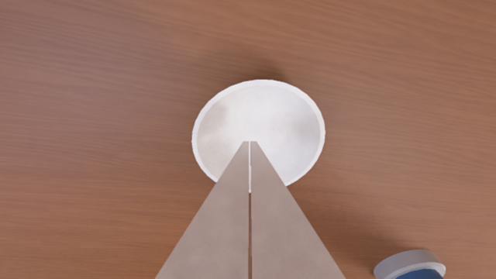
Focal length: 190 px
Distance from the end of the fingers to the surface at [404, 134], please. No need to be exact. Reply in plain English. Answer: roughly 14 cm
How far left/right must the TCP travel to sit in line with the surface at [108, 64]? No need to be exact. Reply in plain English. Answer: 9 cm left or so.
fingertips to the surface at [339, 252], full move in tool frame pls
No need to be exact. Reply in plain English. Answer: That's 12 cm right, 19 cm down and 5 cm forward.
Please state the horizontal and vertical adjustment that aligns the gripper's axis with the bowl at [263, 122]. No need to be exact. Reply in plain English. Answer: Needs 1 cm right and 1 cm up to point at the bowl.
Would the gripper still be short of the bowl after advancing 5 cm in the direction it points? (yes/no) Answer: No.
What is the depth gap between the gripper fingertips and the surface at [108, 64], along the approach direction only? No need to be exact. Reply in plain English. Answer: 2 cm forward.
